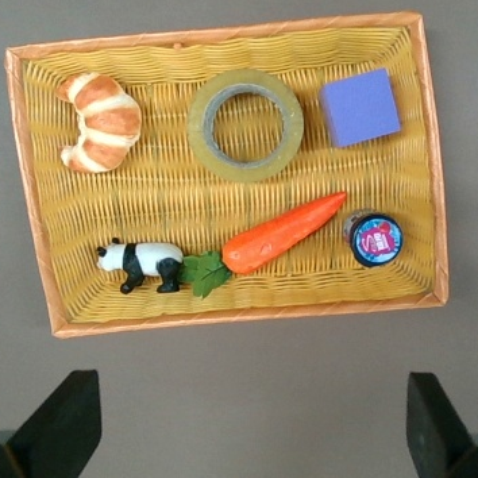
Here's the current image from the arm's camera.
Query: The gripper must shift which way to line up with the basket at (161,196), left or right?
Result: left
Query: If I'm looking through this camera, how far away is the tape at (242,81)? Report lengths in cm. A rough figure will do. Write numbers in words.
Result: fifty centimetres
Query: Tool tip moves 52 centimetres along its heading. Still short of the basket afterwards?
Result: no
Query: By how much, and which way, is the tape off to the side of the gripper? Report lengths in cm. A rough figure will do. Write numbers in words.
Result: three centimetres to the left
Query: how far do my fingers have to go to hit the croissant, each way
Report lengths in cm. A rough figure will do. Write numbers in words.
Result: sixteen centimetres to the left, twelve centimetres up, thirty-five centimetres forward
